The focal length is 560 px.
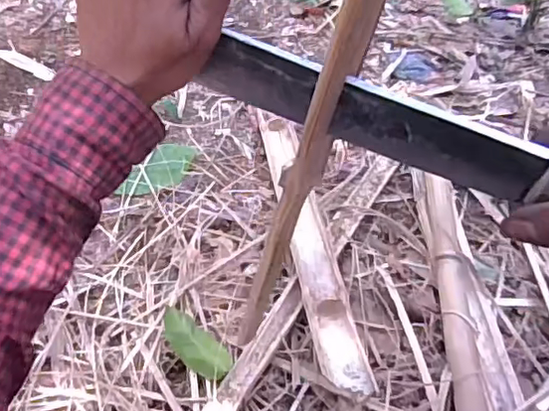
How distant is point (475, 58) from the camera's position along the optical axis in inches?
50.08

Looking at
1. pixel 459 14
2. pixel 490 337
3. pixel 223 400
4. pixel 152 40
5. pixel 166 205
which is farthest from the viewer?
pixel 459 14

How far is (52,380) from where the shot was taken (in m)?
0.719

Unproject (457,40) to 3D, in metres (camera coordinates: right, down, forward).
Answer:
(0.428, -0.392, 1.337)

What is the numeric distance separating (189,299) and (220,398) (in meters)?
0.156

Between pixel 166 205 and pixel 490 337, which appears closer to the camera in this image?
pixel 490 337

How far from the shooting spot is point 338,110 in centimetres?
29.9

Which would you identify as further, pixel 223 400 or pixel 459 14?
pixel 459 14

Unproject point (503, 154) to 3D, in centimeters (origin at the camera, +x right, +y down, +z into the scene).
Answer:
(10.9, -2.5, 28.0)

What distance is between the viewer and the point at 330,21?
140.4 cm

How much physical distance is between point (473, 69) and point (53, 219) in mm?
1145

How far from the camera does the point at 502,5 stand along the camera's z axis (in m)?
1.466

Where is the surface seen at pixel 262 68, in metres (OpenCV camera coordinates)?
(-0.007, -0.075, 0.302)

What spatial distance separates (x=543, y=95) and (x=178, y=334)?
2.953ft

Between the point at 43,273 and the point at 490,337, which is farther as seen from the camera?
the point at 490,337

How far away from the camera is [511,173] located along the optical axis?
286mm

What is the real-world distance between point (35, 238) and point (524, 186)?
0.798ft

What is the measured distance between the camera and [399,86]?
47.59 inches

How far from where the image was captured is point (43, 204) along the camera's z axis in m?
0.274

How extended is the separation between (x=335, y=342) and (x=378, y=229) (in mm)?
240

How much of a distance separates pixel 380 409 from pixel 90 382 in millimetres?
356

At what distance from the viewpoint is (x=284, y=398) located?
73.1cm

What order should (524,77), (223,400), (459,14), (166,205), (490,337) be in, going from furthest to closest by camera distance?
1. (459,14)
2. (524,77)
3. (166,205)
4. (490,337)
5. (223,400)
